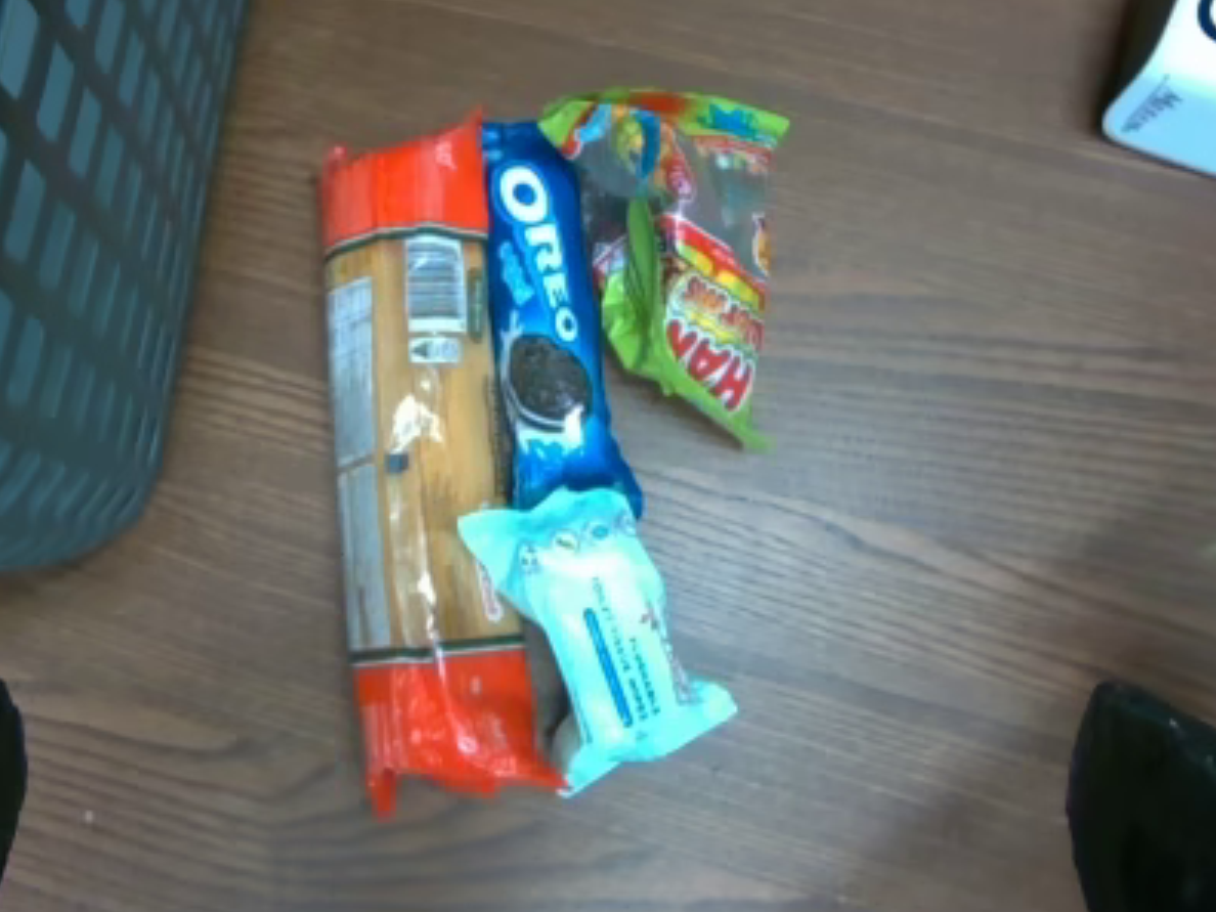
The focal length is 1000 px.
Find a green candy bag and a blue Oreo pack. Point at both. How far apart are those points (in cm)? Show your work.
Green candy bag: pixel (670, 152), depth ≈ 42.8 cm
Blue Oreo pack: pixel (541, 299), depth ≈ 44.7 cm
Offset in the image plane ≈ 8.3 cm
Depth offset = 44.7 - 42.8 = 1.9 cm
Total distance = √(offset in the image plane² + depth offset²) = √(8.3² + 1.9²) = 8.5 cm
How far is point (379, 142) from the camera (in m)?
0.506
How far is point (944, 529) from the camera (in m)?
0.461
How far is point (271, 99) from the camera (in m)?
0.511
